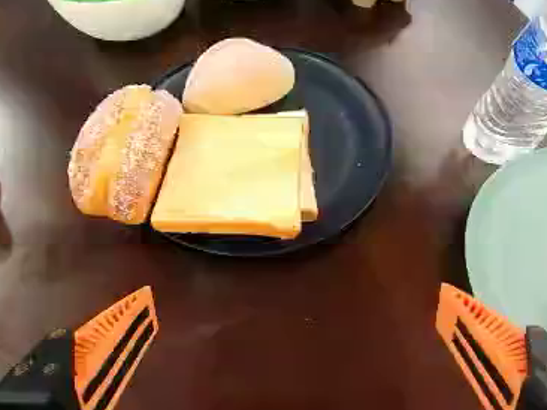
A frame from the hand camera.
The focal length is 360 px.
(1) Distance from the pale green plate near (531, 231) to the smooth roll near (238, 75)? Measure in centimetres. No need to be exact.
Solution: 28 centimetres.
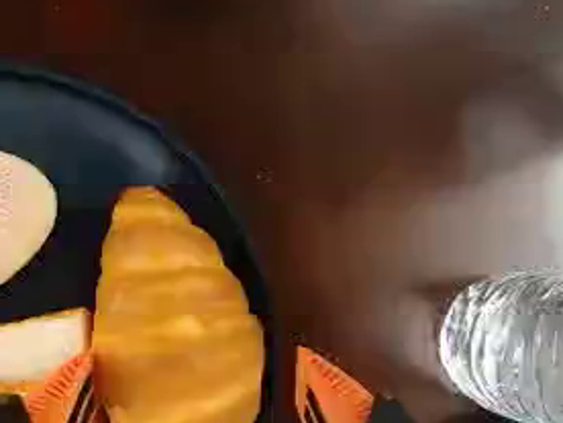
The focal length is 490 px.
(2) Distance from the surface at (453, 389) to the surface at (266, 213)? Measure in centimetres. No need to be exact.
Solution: 12 centimetres.
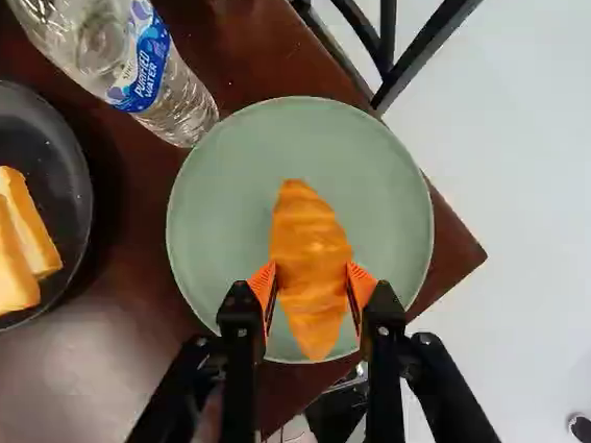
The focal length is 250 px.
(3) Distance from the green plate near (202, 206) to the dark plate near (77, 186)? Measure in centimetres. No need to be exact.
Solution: 13 centimetres.
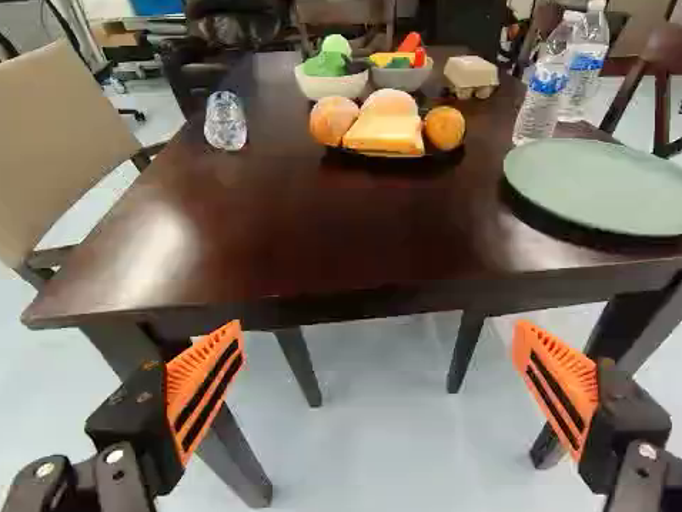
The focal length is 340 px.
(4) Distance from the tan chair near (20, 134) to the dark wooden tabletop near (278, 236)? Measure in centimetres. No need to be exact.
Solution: 56 centimetres.
